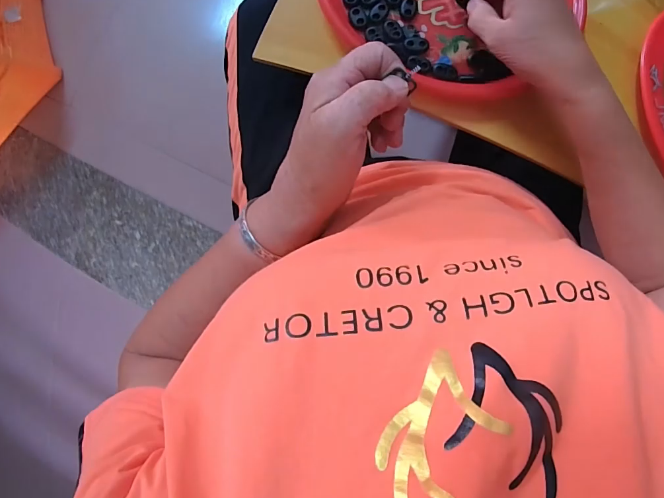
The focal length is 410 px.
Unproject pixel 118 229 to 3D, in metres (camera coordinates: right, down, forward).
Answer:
(-0.538, -0.058, 0.915)

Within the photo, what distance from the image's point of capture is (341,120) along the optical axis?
21.1cm

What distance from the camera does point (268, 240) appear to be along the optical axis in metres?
0.260

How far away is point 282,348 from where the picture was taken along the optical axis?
17.3cm

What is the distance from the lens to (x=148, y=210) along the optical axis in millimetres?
890

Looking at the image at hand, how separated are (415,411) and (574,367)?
7.2 centimetres

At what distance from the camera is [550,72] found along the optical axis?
229mm

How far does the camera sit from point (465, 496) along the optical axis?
11.5 centimetres

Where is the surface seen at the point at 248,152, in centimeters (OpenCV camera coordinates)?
(-9.2, -10.3, 42.0)

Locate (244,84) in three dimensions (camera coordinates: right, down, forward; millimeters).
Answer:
(-100, -178, 408)

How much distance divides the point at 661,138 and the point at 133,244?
102.9 cm

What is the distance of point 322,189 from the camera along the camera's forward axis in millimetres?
238

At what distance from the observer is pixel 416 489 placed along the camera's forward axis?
0.127m

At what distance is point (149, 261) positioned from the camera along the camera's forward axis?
921mm
